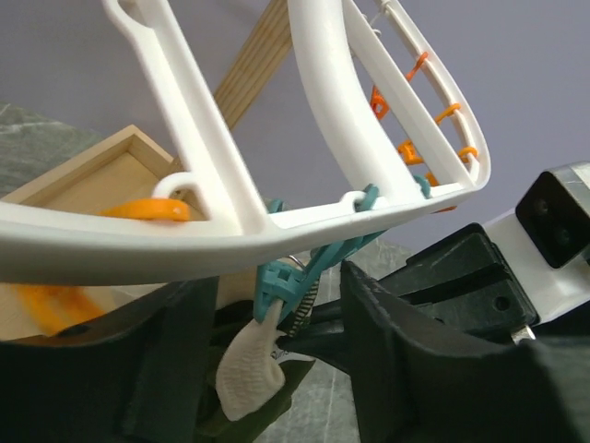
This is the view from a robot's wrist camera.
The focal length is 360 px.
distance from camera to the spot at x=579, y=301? 18.2cm
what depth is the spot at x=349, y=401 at 64.2cm
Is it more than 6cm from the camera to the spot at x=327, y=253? Yes
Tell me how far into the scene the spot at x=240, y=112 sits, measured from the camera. 48.3cm
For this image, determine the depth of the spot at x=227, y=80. 46.2cm
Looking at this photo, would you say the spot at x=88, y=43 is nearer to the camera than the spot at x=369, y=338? No
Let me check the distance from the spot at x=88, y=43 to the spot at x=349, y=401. 69.8cm
